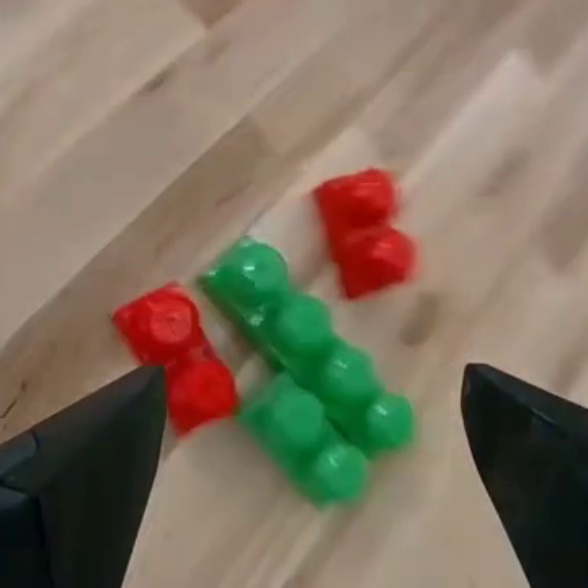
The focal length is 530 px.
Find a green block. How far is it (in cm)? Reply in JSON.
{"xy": [280, 317], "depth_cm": 24.0}
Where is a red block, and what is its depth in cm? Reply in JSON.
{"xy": [157, 319], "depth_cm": 21.7}
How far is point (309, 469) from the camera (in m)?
0.238
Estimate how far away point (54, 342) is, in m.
0.233
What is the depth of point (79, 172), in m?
0.244
